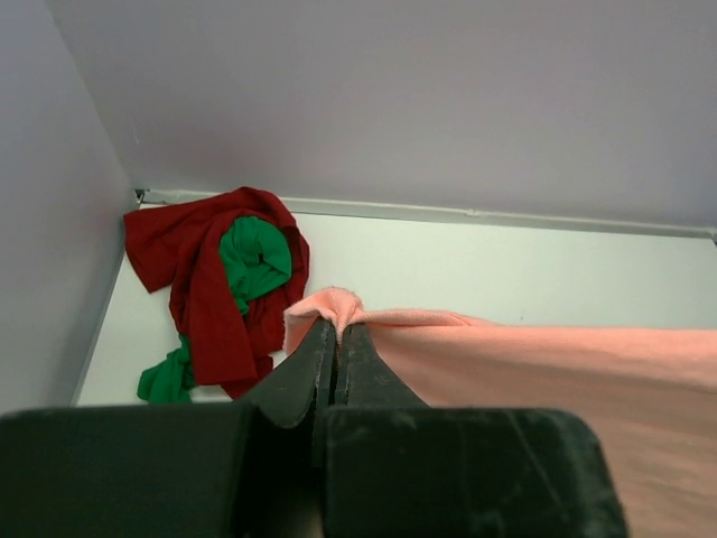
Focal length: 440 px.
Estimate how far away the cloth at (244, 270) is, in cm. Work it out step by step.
Real size: about 22.0 cm
Edges: (170, 311), (303, 238)
Size in the image = sqrt((303 - 170)^2 + (311 - 238)^2) = 152 px
Depth = focal length * real size / size in the image = 440 * 22.0 / 152 = 63.7 cm
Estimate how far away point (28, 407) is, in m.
0.514
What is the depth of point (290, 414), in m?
0.069
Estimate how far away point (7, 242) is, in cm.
46.9
